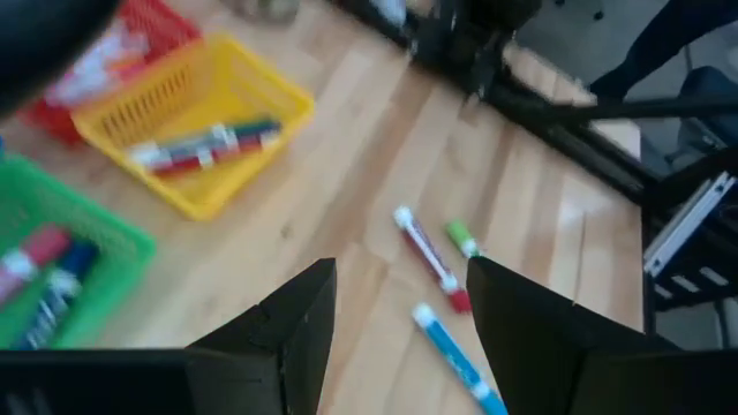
Q: Is the gripper going to be short of the green marker near <457, 231> even after moving 17 centimetres in the direction it points?
A: yes
Q: Along the approach vector, what's the offset from the TCP to the red marker near <44, 246>?
A: 13.4 centimetres
Q: gap between jaw tips and the pink-capped marker near <457, 295>?
A: 27.0 centimetres
Q: which way to nudge the arm for the green marker near <457, 231>, left or right
A: right
Q: How far do I need to slide sideways to line up with the red marker near <44, 246>?
A: left 23.7 centimetres
